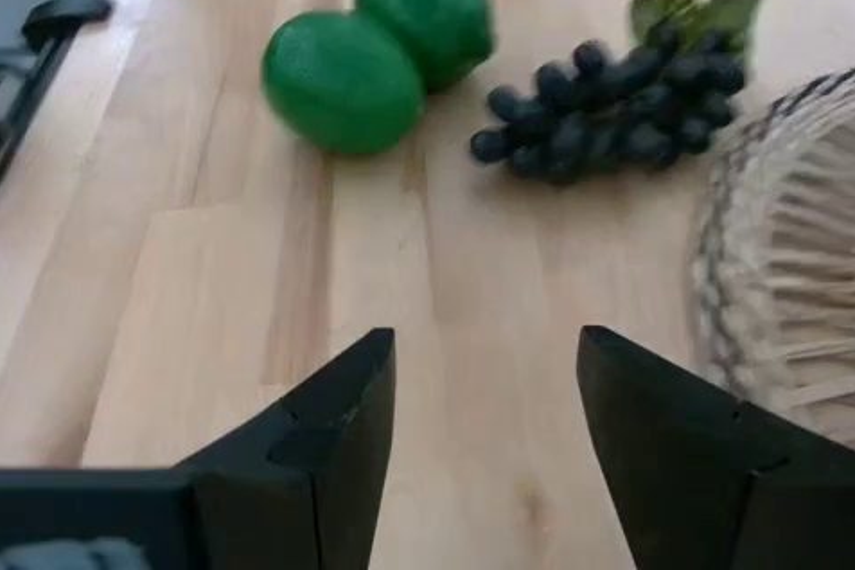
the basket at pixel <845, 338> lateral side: Right.
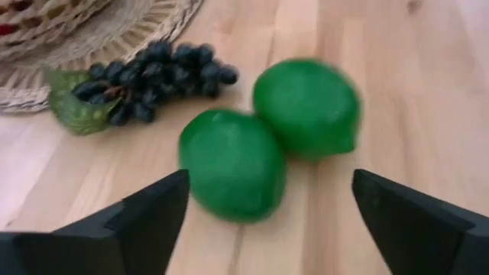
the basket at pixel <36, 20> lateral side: Left.
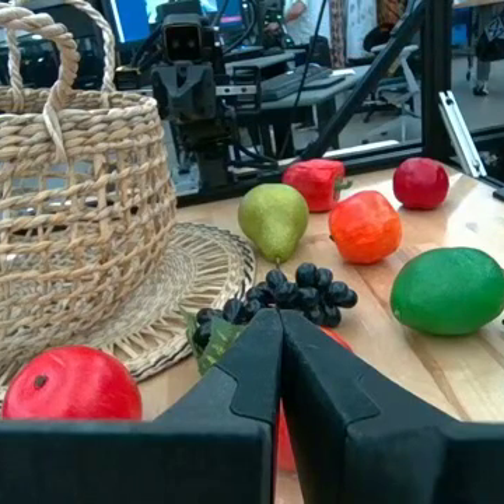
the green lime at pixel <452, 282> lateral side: Right.
